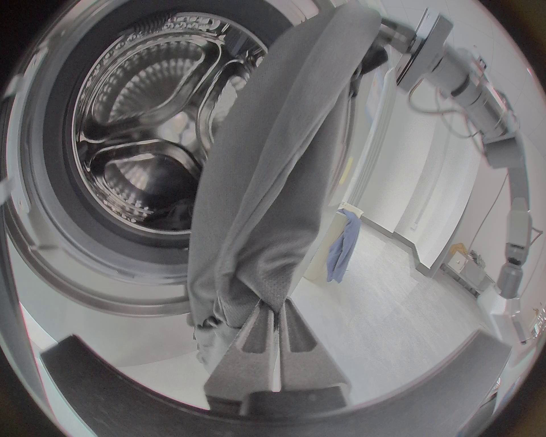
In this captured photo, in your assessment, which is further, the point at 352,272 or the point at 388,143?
the point at 388,143

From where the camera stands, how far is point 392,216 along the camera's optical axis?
1715 millimetres

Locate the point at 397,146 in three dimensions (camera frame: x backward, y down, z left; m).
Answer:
(-1.527, -0.993, -1.725)

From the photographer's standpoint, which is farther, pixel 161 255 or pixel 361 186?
pixel 361 186

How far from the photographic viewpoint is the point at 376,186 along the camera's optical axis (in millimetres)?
1833

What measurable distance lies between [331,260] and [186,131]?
0.618 m

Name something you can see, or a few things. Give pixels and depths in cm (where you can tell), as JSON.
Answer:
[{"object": "blue cloth", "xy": [343, 245], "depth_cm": 50.5}, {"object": "pinched cloth", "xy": [278, 171]}, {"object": "drum", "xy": [142, 126]}]

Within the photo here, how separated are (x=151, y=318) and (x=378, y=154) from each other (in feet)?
8.312

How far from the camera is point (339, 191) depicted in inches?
10.59

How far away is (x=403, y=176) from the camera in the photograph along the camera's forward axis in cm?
154.4

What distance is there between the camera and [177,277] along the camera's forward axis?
151 mm

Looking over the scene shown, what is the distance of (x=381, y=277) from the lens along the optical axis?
0.802 m

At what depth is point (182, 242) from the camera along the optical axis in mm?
198

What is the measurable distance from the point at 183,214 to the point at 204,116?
24.9 cm

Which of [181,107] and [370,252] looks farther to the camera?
[370,252]

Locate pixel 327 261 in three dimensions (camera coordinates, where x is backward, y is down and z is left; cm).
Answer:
(-54.6, 16.9, -21.7)

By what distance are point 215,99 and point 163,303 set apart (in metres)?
0.438

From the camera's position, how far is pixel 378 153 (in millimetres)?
1725
